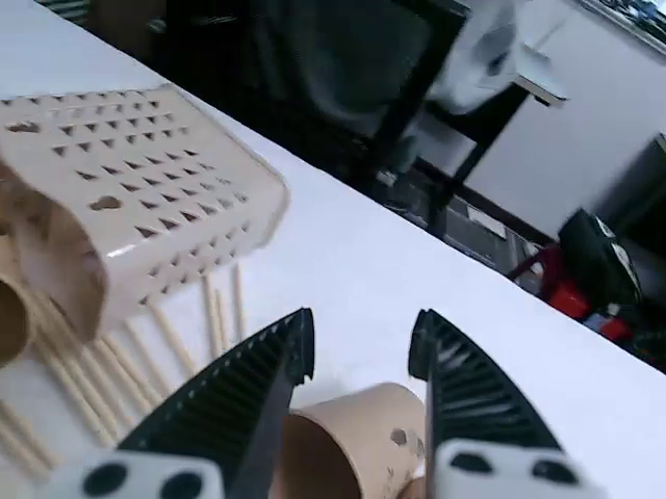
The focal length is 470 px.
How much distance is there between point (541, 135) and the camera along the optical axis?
203.7cm

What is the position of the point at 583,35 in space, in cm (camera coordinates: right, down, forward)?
(91.3, -81.5, 179.0)

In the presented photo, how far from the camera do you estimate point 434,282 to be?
0.43 meters

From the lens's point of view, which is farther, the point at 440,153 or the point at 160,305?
the point at 440,153

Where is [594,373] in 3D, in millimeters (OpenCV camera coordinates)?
(240, 118, 450)

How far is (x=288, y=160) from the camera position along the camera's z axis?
45.2cm

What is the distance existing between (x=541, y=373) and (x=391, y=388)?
0.637 feet

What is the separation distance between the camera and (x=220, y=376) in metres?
0.10

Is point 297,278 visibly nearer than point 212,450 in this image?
No

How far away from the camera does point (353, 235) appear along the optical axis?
42.4cm

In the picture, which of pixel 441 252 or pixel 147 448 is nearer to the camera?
pixel 147 448

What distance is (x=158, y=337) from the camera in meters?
0.28

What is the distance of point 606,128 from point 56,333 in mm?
2159

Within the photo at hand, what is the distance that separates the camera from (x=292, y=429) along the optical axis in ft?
0.91

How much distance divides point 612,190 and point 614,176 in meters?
0.07

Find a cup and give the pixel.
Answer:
(350,447)

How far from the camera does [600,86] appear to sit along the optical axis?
6.115ft

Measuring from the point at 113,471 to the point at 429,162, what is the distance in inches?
82.59
